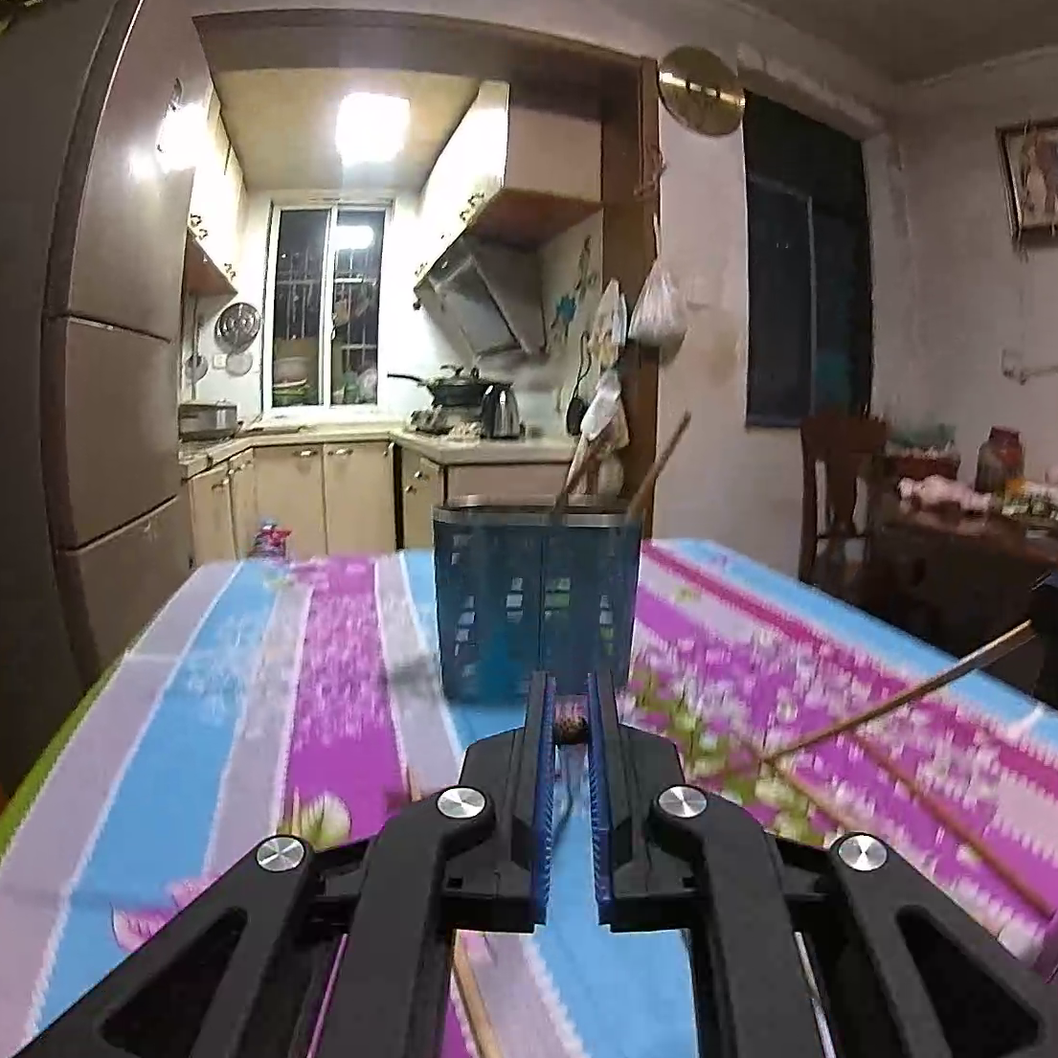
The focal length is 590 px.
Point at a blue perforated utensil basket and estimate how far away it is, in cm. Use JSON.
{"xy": [533, 591], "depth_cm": 41.0}
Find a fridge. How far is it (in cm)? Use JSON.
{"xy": [77, 496], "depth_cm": 66.6}
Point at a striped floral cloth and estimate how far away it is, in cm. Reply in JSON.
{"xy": [283, 699], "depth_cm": 40.9}
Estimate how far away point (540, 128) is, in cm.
168.6
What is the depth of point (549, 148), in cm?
171.7
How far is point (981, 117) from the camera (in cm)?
151.6
